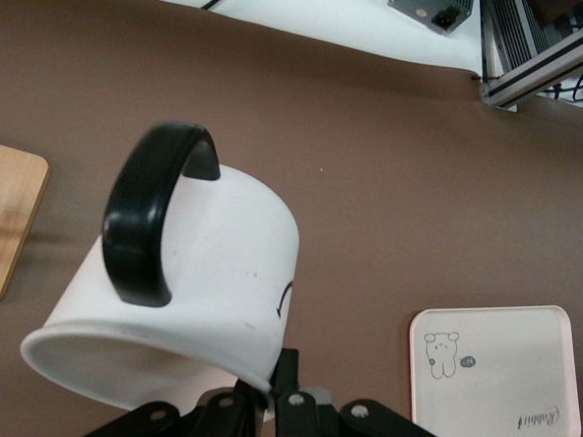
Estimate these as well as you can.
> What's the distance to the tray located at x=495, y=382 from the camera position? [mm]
553
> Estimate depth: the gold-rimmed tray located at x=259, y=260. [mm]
no gold-rimmed tray visible
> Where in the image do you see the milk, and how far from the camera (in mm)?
not in this picture
